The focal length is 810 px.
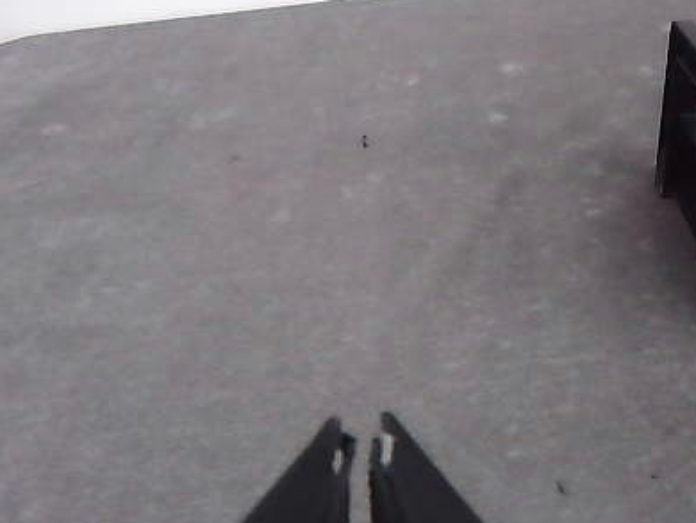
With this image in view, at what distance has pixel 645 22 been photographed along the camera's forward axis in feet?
1.82

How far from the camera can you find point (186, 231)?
40.7 cm

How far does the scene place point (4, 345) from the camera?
0.35 metres

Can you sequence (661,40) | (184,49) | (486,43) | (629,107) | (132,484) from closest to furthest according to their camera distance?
(132,484)
(629,107)
(661,40)
(486,43)
(184,49)

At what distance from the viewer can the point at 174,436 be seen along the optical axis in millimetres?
290

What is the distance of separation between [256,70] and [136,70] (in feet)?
0.34

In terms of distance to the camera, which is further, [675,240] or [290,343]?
[675,240]

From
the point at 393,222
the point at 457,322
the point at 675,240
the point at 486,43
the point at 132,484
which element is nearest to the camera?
the point at 132,484

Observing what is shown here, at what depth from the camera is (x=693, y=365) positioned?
0.28 m

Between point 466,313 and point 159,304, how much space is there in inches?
5.28

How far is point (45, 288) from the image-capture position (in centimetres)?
38.1

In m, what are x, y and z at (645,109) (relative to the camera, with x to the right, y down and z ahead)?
(0.165, -0.085, 0.449)

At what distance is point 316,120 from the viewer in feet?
1.62

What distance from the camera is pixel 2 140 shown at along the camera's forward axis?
53.9cm

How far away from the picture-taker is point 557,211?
1.234ft

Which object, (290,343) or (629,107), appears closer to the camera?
(290,343)

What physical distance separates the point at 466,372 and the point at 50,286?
0.20 metres

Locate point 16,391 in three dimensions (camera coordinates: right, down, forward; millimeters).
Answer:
(-130, 51, 322)

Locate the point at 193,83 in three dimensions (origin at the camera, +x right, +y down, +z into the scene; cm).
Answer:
(-11.0, -12.8, 58.0)

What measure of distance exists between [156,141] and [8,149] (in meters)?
0.10

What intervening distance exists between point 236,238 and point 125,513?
15.9 centimetres

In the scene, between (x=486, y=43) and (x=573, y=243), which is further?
(x=486, y=43)

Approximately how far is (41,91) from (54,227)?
0.22 metres
